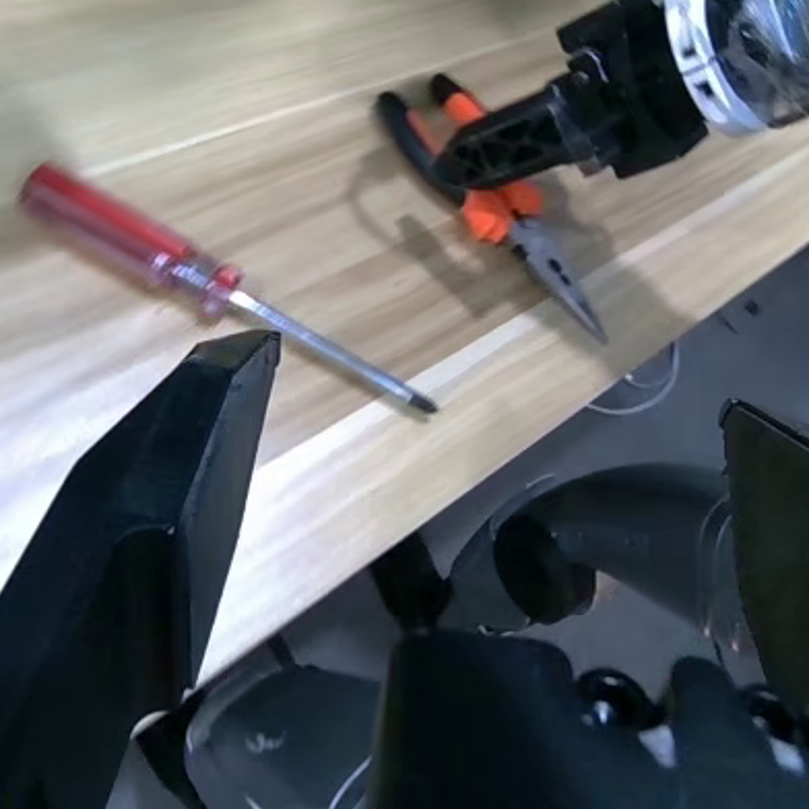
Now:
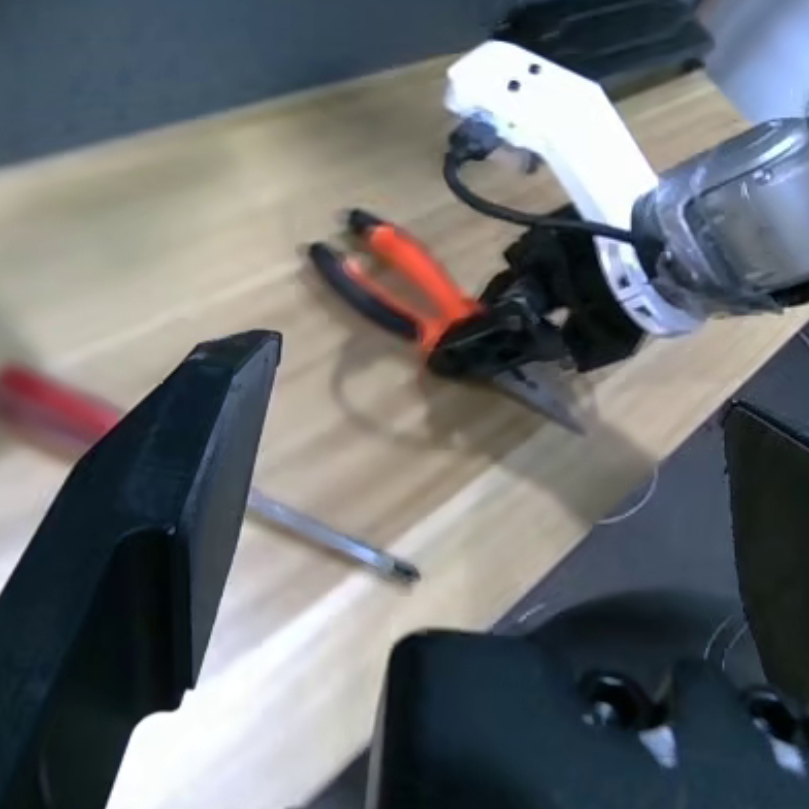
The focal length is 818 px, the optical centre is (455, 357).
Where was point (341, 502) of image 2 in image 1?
[366, 333]
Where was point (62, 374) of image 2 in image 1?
[98, 181]
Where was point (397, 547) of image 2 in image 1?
[417, 382]
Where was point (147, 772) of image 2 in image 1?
hidden
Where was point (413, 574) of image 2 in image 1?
[431, 409]
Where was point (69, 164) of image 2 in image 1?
out of view
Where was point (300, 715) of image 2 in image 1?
[314, 524]
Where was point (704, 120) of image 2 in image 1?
out of view
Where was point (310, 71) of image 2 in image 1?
out of view
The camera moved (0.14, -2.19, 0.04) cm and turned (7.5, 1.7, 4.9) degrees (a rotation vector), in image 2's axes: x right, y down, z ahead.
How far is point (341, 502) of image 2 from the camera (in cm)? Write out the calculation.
Match in image 1: (366, 333)
Lens distortion: small
Corrected for the turn = (366, 333) rotated by (-7.5, -1.7, -4.9) degrees = (344, 449)
Parallax in y = 449 - 502 = -53 px
Pixels from centre = 449 - 357 = 92 px
Depth = (focal length * move down - pixels from centre * move ahead) / parallax = (818 * (-2.19) - 92 * 0.04) / (-53) = (-1791.42 - 3.68) / (-53) = -1795.1 / (-53) = 33.9 cm
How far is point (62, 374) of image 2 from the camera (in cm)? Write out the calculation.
Match in image 1: (98, 181)
Lens distortion: small
Corrected for the turn = (98, 181) rotated by (-7.5, -1.7, -4.9) degrees = (66, 321)
Parallax in y = 321 - 374 = -53 px
Pixels from centre = 321 - 357 = -36 px
Depth = (focal length * move down - pixels from centre * move ahead) / parallax = (818 * (-2.19) - (-36) * 0.04) / (-53) = (-1791.42 - (-1.44)) / (-53) = -1789.98 / (-53) = 33.8 cm
